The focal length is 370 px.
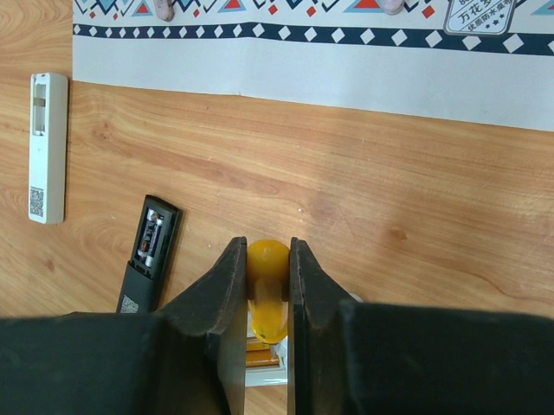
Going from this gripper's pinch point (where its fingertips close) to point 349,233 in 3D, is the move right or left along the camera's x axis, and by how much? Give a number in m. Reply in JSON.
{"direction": "right", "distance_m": 0.054}

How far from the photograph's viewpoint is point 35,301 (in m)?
0.420

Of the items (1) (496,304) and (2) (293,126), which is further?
(2) (293,126)

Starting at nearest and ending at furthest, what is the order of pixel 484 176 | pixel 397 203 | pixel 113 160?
pixel 484 176
pixel 397 203
pixel 113 160

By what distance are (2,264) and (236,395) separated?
0.503m

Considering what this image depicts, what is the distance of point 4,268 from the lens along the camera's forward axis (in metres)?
0.453

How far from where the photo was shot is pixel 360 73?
0.713 feet

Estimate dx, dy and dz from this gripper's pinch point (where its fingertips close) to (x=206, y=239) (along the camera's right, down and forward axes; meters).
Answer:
(-0.044, 0.007, 0.135)

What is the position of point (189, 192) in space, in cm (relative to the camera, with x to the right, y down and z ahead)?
(-6.9, -1.2, 29.1)

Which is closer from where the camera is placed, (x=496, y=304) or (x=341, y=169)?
(x=496, y=304)

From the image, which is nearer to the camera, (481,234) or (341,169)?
(481,234)

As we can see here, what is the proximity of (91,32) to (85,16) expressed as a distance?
0.017 m

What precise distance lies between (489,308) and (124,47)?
33.1 centimetres

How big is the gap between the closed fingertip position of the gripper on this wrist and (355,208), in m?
0.096

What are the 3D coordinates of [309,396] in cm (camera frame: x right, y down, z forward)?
(0.5, 3.2, 6.3)

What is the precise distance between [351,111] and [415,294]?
11.2cm

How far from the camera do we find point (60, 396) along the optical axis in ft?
0.098

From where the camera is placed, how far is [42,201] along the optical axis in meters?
0.363

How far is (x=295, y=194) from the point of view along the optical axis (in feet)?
0.802

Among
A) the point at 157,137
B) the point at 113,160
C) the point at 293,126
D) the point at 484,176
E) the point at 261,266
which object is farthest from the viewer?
the point at 113,160

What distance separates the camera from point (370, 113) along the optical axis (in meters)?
0.217

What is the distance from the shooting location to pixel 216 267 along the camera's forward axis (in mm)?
111

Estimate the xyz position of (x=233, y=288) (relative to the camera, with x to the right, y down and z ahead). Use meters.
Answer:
(-0.011, 0.021, 0.095)

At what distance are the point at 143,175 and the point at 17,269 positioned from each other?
0.830 feet

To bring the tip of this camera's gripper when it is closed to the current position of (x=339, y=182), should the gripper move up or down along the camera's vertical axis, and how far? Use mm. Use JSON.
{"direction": "up", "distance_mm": 32}

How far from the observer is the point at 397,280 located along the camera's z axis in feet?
0.704

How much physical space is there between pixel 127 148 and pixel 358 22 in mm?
218
